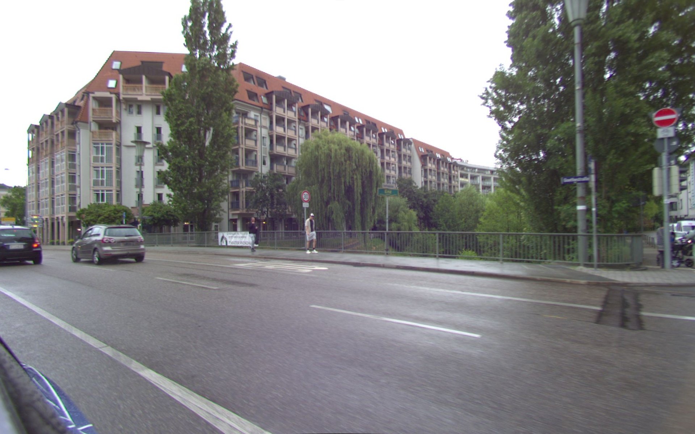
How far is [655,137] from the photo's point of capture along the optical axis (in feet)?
46.1

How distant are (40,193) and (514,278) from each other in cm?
6662

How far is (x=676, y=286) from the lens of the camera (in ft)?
27.0

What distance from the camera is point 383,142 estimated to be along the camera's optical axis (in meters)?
75.7

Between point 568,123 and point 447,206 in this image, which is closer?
point 568,123

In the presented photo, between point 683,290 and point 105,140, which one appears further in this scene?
point 105,140

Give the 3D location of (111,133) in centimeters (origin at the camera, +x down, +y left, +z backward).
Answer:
(-979, 2806, -4399)

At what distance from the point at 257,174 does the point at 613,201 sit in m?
37.0

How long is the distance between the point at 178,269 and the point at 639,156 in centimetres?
1675

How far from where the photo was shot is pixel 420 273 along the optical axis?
1074 cm

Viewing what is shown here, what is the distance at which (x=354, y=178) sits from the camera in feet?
147

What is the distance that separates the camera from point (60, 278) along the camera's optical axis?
32.6ft

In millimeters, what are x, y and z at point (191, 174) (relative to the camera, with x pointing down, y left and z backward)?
(-3748, 13879, -33272)

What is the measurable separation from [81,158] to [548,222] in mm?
53659

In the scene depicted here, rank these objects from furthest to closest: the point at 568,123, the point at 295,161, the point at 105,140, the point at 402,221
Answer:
the point at 402,221, the point at 295,161, the point at 105,140, the point at 568,123

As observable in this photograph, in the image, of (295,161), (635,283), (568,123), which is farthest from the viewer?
(295,161)

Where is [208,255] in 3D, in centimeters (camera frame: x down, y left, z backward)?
(195, 675, -1825)

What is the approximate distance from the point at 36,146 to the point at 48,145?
255 cm

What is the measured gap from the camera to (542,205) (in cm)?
1580

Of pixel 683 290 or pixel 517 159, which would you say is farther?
pixel 517 159

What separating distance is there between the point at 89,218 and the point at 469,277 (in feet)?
139

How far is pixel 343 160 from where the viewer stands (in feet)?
145

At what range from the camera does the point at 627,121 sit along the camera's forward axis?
1343cm
